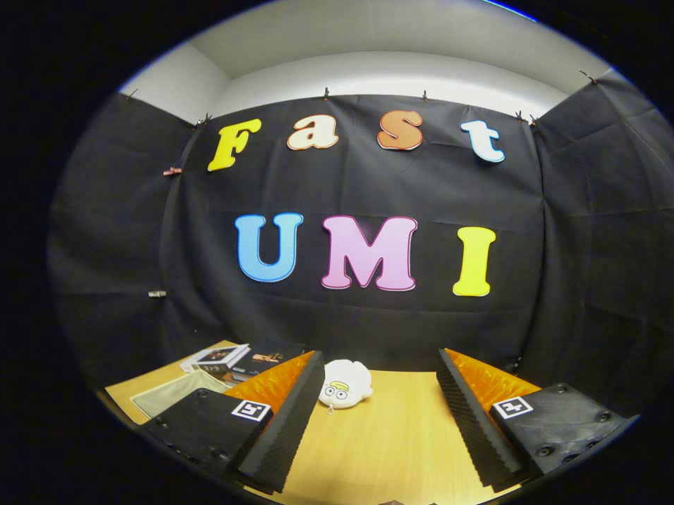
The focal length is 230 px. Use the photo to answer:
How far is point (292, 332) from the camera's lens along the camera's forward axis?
94.6 cm

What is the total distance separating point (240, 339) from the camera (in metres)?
1.002

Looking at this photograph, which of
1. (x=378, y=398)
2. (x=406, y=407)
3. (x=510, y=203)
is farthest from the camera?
(x=510, y=203)

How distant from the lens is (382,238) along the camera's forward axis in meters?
0.881

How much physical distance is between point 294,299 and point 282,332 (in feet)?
0.626

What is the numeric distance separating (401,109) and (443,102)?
0.248 metres

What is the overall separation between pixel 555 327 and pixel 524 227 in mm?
555

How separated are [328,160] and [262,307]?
790mm

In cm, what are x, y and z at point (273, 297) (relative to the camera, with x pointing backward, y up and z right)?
(-96.9, -21.7, -28.4)

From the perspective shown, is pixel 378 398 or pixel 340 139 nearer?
pixel 378 398

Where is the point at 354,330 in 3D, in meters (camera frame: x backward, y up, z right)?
(-0.892, -0.366, 0.060)

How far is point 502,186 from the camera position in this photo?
804 millimetres

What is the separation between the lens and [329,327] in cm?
91.3

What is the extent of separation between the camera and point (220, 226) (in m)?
1.038

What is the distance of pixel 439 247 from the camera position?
844 mm

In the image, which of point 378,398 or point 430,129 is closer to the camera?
point 378,398

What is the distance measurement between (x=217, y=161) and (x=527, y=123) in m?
1.771

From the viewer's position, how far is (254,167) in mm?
1010

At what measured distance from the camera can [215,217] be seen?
1.045m

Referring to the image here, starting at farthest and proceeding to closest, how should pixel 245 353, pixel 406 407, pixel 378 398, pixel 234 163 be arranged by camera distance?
pixel 234 163, pixel 245 353, pixel 378 398, pixel 406 407

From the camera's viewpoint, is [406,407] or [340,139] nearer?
[406,407]

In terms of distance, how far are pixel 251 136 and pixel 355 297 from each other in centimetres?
106.7

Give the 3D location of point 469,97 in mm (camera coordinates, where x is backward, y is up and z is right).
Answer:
(-860, 1054, 676)
